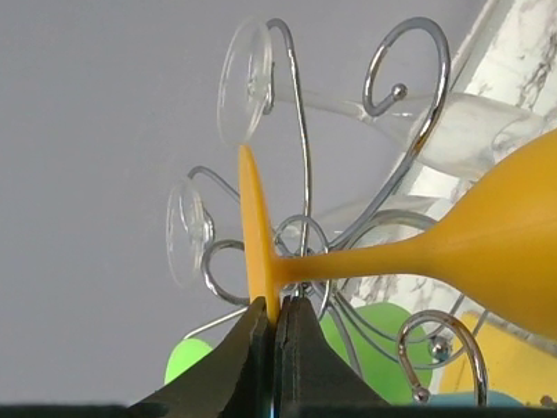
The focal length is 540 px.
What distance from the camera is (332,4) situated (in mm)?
538

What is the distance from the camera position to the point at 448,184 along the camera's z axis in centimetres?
60.3

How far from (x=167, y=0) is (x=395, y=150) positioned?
32.5 cm

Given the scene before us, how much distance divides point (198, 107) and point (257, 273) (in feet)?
1.36

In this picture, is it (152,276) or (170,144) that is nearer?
(170,144)

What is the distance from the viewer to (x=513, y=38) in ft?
1.81

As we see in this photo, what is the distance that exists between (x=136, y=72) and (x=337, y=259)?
1.305ft

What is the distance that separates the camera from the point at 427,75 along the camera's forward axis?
62.7 centimetres

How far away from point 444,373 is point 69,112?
448 millimetres

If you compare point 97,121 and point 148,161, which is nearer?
point 97,121

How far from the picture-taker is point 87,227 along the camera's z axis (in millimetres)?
567

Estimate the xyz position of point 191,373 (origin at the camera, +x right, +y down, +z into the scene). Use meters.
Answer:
(-0.015, 0.028, 0.091)

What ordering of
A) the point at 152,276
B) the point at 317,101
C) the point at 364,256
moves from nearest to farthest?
the point at 364,256, the point at 317,101, the point at 152,276

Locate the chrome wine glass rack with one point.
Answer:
(324,200)

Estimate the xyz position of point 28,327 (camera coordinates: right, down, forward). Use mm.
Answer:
(-275, 130, 601)

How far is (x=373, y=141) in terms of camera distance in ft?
2.13

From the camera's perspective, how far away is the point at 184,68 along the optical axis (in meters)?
0.52

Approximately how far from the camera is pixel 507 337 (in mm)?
497
